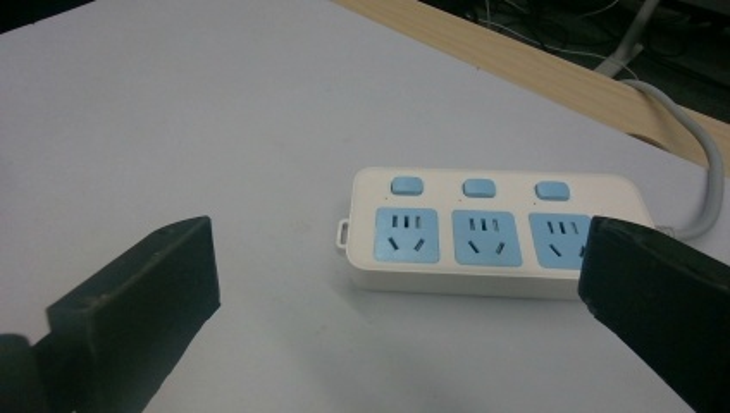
Locate a power strip and estimate the distance from the camera (cm).
(494, 231), 20.1 cm
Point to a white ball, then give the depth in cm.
No white ball in view.
the point at (426, 215) further than 10 cm from cam
Reply YES or NO.
YES.
